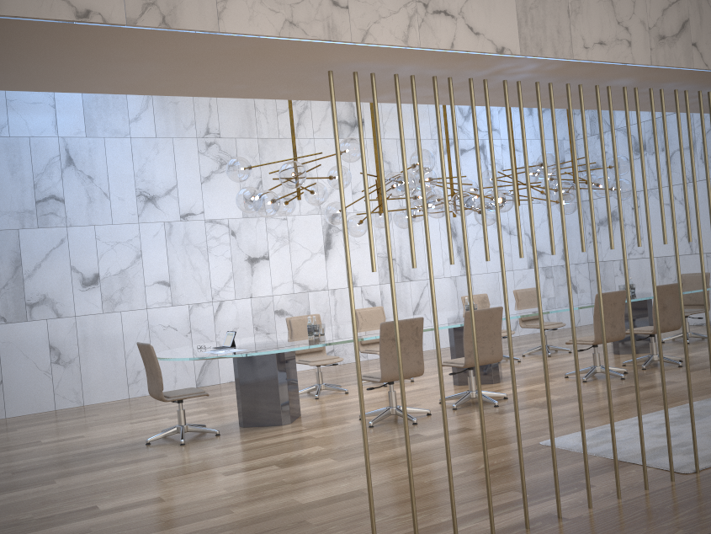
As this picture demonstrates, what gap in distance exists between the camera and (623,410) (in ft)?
22.4

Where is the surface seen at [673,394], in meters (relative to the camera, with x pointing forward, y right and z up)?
(7.37, 3.11, -1.25)

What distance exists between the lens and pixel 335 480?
536 centimetres

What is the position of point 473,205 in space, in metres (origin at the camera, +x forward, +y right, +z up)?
(8.55, 1.34, 0.70)

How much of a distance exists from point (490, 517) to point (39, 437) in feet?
19.5

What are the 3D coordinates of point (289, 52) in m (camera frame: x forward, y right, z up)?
(3.41, -0.30, 0.98)

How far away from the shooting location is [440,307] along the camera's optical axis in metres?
13.4

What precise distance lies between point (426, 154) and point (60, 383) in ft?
19.4

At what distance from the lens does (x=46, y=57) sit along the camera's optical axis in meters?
3.14

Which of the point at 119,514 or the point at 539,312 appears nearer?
the point at 539,312

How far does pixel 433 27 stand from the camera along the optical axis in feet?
11.8

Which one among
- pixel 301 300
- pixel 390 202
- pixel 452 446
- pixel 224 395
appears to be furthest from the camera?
pixel 390 202

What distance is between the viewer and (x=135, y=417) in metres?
8.91

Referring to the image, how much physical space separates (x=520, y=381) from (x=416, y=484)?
417 cm

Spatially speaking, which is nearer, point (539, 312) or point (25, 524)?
point (539, 312)

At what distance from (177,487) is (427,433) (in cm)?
225

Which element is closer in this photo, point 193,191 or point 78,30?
point 78,30

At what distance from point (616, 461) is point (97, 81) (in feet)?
11.6

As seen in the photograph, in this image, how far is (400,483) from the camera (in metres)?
5.15

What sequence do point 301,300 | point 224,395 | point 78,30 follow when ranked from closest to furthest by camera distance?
1. point 78,30
2. point 224,395
3. point 301,300

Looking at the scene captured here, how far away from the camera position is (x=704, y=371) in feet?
28.0

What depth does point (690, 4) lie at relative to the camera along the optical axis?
456 centimetres

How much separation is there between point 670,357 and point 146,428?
6331 mm
